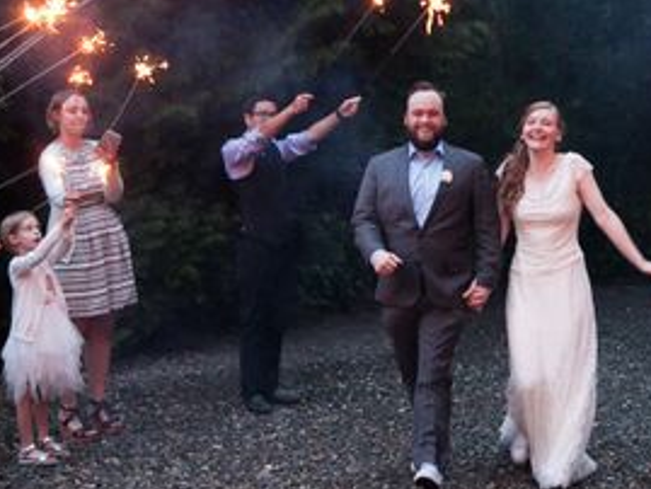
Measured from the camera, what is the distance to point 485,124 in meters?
16.5

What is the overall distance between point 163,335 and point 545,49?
7.49 m

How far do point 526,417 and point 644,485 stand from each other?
82 cm

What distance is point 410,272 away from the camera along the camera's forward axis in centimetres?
732

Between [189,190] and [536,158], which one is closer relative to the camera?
[536,158]

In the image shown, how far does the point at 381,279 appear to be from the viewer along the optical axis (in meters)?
7.33

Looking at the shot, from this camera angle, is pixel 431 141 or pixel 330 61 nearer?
pixel 431 141

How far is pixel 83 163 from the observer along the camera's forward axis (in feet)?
28.8

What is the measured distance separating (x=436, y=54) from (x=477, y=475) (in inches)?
293

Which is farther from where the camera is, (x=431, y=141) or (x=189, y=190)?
(x=189, y=190)

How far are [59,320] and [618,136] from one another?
11.6 m

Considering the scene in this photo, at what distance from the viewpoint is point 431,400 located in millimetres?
7141

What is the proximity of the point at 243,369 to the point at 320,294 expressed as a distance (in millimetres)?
5098

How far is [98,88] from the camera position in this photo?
12653 mm

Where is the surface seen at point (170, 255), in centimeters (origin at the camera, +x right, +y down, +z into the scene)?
(-156, 11, 1285)

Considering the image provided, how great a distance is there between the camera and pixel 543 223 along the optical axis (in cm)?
737

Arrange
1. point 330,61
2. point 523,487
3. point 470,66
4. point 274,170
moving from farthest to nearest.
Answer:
point 470,66 > point 330,61 > point 274,170 > point 523,487

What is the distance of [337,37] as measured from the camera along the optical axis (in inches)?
522

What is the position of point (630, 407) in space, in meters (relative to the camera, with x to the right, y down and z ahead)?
(2.41, 1.30, 9.49)

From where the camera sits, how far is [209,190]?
1345 cm

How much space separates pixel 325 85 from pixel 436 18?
1445 millimetres

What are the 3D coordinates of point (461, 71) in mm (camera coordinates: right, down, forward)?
(1822, -2329, 16330)

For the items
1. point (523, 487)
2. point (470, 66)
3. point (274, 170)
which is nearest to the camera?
point (523, 487)
